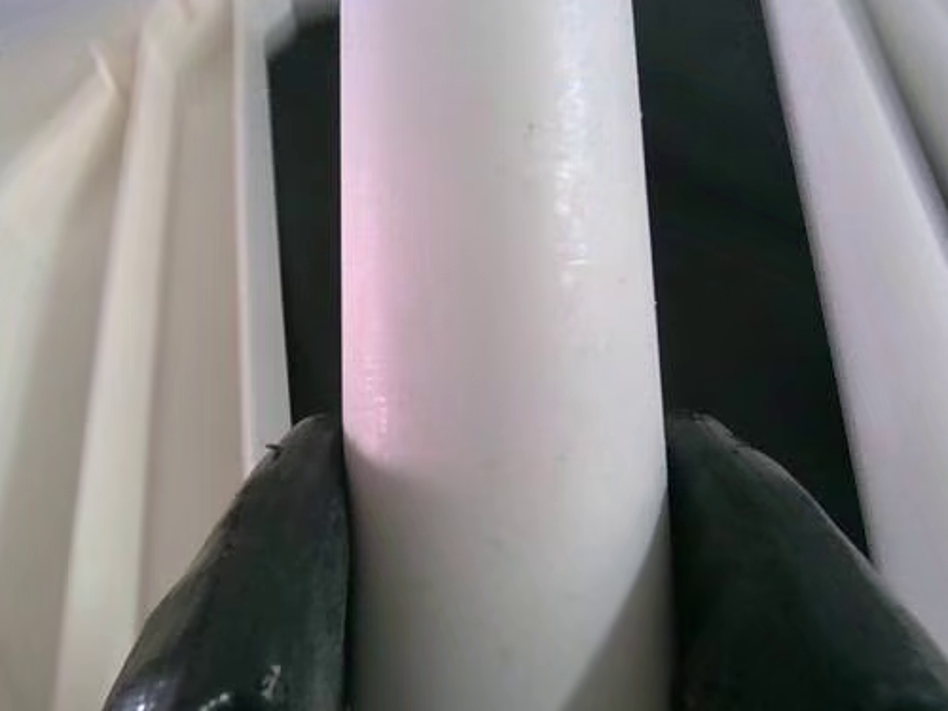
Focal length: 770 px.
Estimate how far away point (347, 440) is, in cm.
8.1
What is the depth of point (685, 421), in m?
0.082
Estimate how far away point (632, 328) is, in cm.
7.7
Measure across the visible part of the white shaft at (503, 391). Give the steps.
Physical size ≈ 3.2 cm
Edge pixels: (345, 395), (657, 389)
Apparent size = √((657 − 345)² + (395 − 389)²) = 312 px
